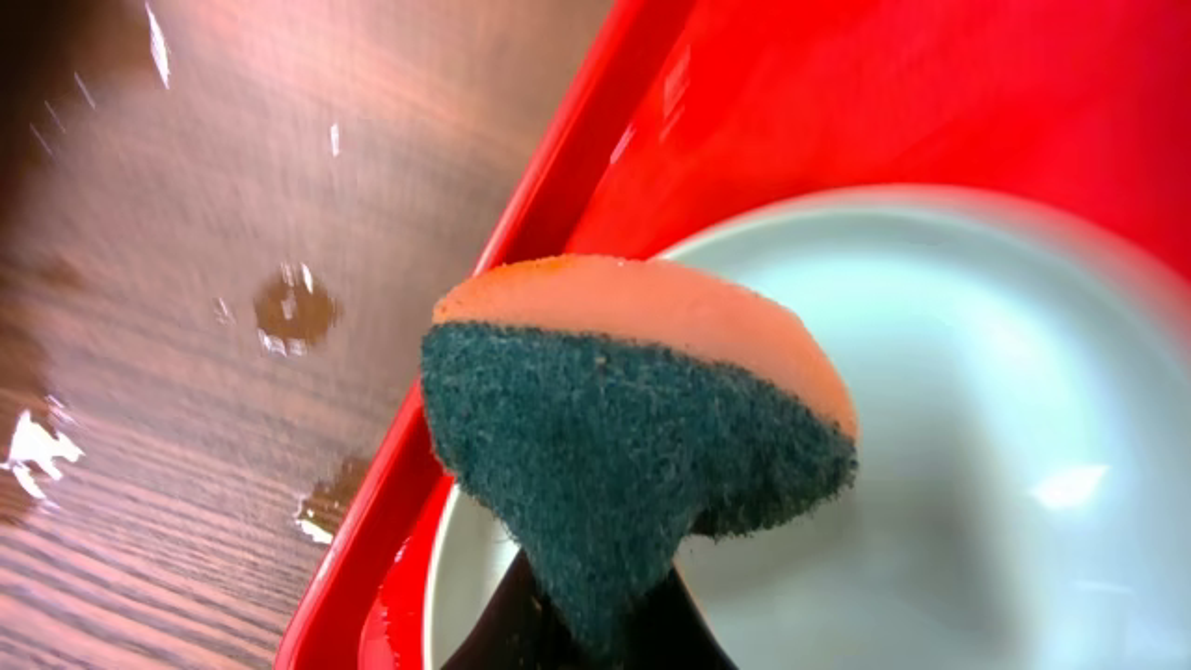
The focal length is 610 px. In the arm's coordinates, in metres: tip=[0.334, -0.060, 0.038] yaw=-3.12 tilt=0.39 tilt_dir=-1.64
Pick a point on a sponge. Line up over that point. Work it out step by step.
Sponge: at (642, 419)
Where the gripper would land: (591, 550)
Error right in the image ≈ 0.005 m
Error up in the image ≈ 0.026 m
Image right, in the arm's axes = (cos(yaw), sin(yaw)) = (cos(-3.12), sin(-3.12)) = (-1.000, -0.022)
Image up, in the arm's axes = (-sin(yaw), cos(yaw)) = (0.022, -1.000)
Move = error right · image right + error up · image up = 0.005 · (-1.000, -0.022) + 0.026 · (0.022, -1.000) = (-0.004, -0.026) m
Target = tip + move = (0.334, -0.060) + (-0.004, -0.026) = (0.330, -0.086) m
Distance to move = √((-0.004)² + (-0.026)²) = 0.026 m
Lined up before moving (within 0.02 m)? 0.026 ≥ 0.02, so no
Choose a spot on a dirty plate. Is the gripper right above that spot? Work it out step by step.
Dirty plate: at (998, 555)
Where the gripper would land: (591, 550)
Error right in the image ≈ 0.103 m
Error up in the image ≈ -0.023 m
Image right, in the arm's axes = (cos(yaw), sin(yaw)) = (cos(-3.12), sin(-3.12)) = (-1.000, -0.022)
Image up, in the arm's axes = (-sin(yaw), cos(yaw)) = (0.022, -1.000)
Move = error right · image right + error up · image up = 0.103 · (-1.000, -0.022) + (-0.023) · (0.022, -1.000) = (-0.104, 0.021) m
Target = tip + move = (0.334, -0.060) + (-0.104, 0.021) = (0.230, -0.039) m
Distance to move = √((-0.104)² + 0.021²) = 0.106 m
Lined up (within 0.02 m)? 0.106 ≥ 0.02, so no
